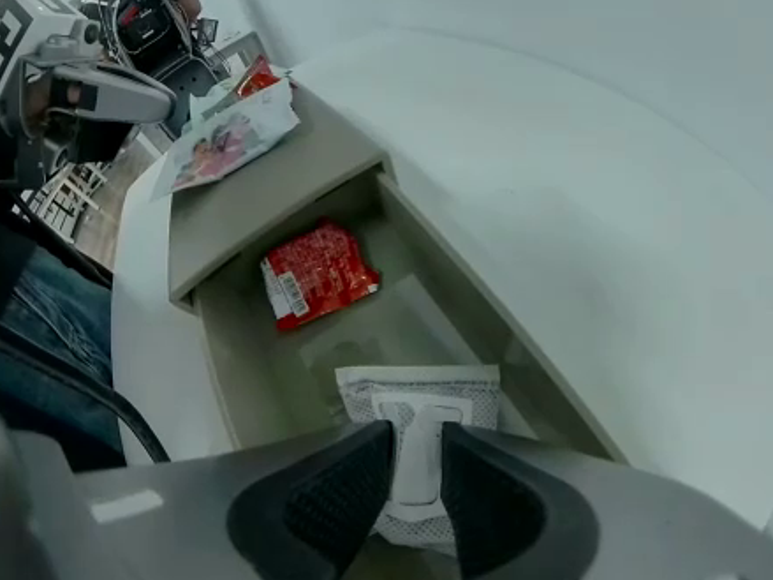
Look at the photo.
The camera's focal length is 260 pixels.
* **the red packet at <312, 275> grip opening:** 5.4 cm.
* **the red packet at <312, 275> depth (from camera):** 13.3 cm.
